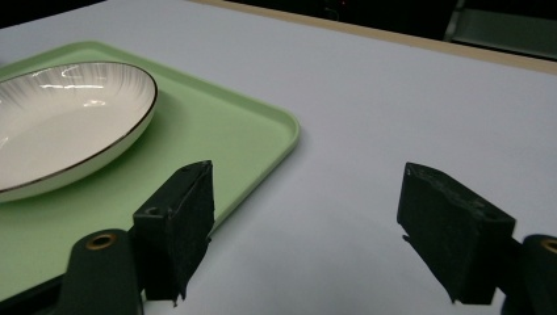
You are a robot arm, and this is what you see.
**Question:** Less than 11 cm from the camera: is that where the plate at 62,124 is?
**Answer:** no

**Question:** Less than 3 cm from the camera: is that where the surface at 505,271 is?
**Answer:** no

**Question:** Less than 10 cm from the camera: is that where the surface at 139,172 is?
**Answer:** no

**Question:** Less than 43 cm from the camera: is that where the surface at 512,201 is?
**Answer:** yes

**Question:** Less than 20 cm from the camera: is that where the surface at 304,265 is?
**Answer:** yes

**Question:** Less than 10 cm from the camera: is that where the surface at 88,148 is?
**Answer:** no

